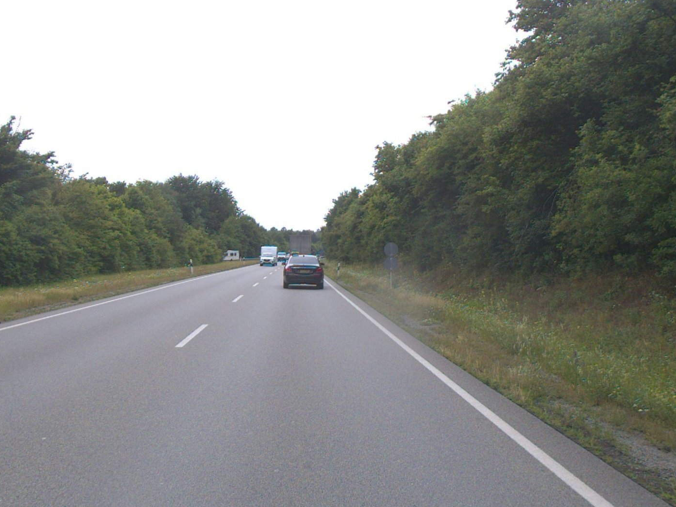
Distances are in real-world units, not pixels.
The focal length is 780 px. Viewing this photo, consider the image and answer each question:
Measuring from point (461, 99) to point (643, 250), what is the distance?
18.3 m

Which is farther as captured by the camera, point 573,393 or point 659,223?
point 659,223

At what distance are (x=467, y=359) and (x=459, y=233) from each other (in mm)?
24900

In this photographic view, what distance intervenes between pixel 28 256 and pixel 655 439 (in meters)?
39.6

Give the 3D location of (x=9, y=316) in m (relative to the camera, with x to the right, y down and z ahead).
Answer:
(-7.62, 1.40, 17.84)

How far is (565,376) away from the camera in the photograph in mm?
10819

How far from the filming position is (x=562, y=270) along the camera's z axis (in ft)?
74.2

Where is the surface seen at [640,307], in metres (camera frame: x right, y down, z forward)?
(6.09, 1.04, 15.99)

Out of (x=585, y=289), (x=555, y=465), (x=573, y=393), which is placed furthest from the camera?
(x=585, y=289)

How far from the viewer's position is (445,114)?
36.8 meters

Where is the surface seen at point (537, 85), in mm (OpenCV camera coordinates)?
(5443, -4366, 21505)

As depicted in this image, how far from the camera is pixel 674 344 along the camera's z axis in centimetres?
1313

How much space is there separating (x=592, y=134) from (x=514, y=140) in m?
2.15

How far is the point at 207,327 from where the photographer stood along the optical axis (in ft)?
52.9

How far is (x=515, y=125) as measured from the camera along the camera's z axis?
21.3 m

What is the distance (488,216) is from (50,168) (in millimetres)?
37428

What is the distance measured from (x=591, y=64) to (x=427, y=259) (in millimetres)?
25028

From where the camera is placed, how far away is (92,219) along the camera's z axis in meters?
69.5

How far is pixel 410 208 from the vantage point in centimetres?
4481

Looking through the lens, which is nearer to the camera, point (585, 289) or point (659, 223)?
point (659, 223)

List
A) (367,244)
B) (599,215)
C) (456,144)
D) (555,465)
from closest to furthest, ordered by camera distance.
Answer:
(555,465) → (599,215) → (456,144) → (367,244)

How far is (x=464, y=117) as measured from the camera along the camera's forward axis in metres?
32.3

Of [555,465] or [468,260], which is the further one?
[468,260]
